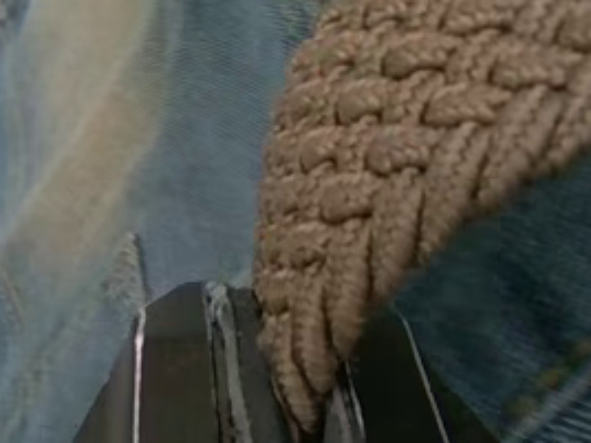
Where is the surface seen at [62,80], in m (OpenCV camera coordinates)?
(-0.085, -0.051, 0.311)

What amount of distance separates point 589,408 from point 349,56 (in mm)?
49

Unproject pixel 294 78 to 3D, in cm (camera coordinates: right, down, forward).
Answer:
(0.0, -1.3, 7.9)

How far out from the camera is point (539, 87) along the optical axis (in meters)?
0.064

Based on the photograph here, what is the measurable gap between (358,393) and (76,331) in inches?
7.53

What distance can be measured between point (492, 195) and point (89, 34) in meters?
0.256

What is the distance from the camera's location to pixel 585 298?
0.099 metres

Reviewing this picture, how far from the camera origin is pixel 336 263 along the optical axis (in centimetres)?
6.9

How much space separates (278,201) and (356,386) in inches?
0.69

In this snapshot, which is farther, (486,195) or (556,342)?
(556,342)

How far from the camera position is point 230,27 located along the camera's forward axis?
0.209 m

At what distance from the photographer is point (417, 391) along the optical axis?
71 millimetres

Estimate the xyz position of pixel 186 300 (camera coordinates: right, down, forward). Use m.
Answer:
(-0.011, 0.007, 0.081)

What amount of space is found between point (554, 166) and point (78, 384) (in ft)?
0.643

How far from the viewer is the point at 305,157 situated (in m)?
0.074

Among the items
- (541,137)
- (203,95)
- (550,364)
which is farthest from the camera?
(203,95)

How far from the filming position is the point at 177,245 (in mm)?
207

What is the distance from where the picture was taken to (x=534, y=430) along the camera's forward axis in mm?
100

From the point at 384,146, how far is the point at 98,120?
0.702ft

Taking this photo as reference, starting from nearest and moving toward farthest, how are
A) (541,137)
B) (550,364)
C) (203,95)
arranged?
(541,137) < (550,364) < (203,95)

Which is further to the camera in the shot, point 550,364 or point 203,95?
point 203,95

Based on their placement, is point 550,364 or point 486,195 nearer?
point 486,195

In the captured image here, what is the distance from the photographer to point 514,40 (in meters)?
0.066
